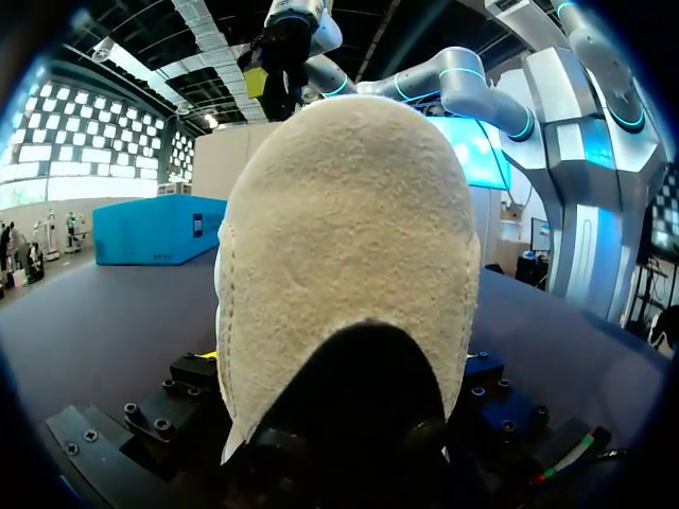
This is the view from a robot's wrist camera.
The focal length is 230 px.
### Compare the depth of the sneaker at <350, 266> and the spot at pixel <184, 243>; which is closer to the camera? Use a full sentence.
Between the sneaker at <350, 266> and the spot at pixel <184, 243>, the one closer to the camera is the sneaker at <350, 266>.

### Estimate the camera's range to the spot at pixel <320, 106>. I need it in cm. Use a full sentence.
In this image, the depth of the spot at pixel <320, 106> is roughly 5.2 cm.

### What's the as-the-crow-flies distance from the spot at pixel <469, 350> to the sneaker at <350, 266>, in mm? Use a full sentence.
A straight line from the spot at pixel <469, 350> to the sneaker at <350, 266> would be 154 mm long.

